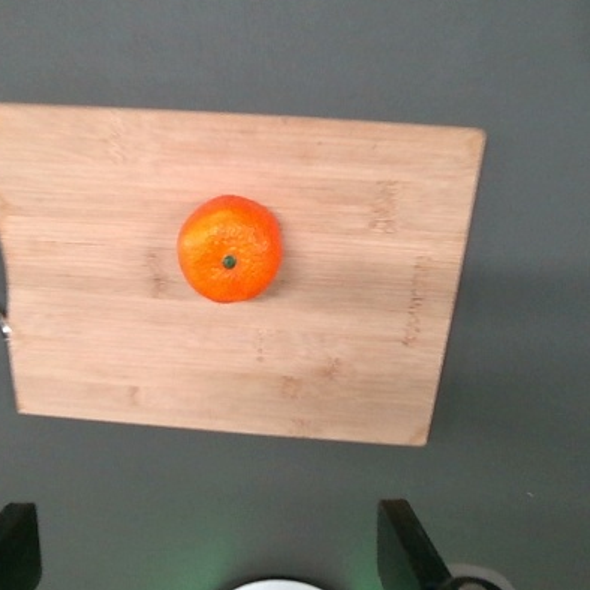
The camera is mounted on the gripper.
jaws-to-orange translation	right: 0.0 centimeters / up: 9.4 centimeters / forward: 19.8 centimeters
